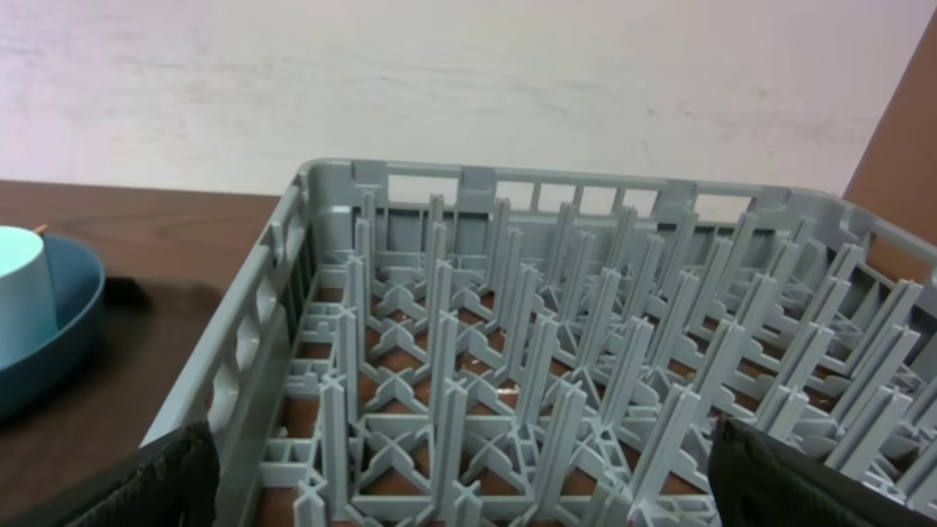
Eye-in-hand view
<question>I want to know the distance between the gripper fingertips and the grey rack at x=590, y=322. Use millimeters.</question>
<answer>272 millimetres.</answer>
